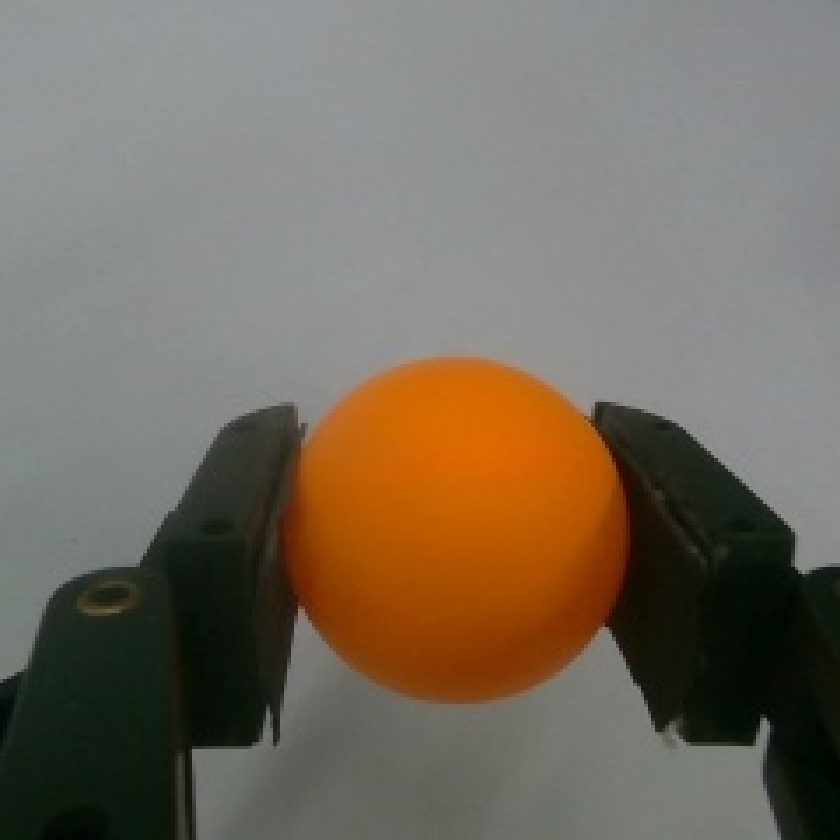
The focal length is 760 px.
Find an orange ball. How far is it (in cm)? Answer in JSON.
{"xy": [456, 523], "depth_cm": 6.8}
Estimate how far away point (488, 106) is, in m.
0.255
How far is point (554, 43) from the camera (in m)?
0.285
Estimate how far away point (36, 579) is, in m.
0.146
